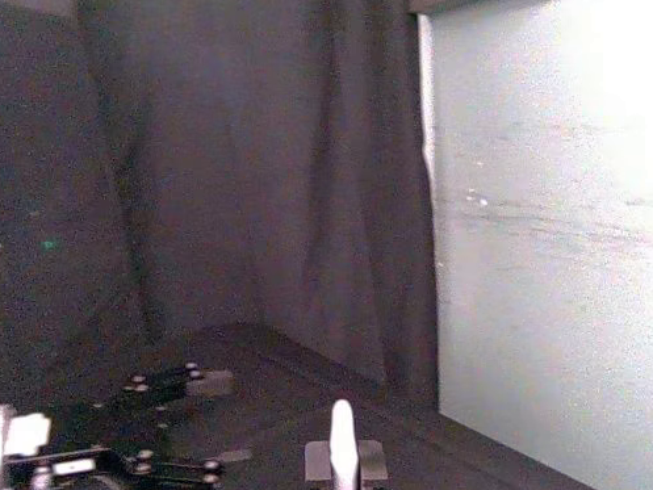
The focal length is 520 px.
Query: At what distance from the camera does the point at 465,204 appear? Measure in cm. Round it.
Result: ~85 cm.
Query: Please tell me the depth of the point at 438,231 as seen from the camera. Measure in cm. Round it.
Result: ~90 cm.
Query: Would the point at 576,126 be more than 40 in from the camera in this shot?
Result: Nope.
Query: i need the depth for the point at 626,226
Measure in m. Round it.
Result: ~0.66 m.
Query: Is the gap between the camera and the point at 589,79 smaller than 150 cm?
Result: Yep.
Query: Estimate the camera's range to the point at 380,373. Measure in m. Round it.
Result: ~0.95 m.
